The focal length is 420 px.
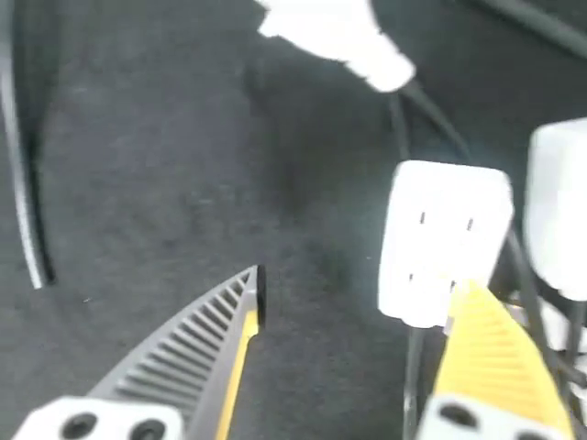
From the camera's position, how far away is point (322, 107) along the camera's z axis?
0.12 metres

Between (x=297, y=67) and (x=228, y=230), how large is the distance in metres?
0.06

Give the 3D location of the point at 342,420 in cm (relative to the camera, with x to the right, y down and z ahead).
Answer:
(2.5, 8.7, 17.8)

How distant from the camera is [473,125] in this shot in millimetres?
126

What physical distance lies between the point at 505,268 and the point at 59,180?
0.15m

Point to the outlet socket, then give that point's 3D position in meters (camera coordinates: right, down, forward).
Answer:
(439, 238), at (0.044, 0.007, 0.117)

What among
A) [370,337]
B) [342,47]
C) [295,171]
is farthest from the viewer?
[370,337]

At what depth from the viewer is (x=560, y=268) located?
0.12 metres

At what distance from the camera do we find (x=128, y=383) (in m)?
0.08

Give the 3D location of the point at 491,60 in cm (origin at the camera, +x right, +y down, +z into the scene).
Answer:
(5.9, -4.3, 11.8)

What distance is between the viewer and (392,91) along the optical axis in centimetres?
12.1

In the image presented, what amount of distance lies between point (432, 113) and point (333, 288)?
68 millimetres

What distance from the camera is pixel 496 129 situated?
0.414ft

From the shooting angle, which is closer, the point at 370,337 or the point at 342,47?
the point at 342,47

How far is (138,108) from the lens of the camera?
12.5 centimetres

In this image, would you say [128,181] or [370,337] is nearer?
[128,181]

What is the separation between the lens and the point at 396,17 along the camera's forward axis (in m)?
0.11

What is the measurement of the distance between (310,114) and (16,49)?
0.09 meters
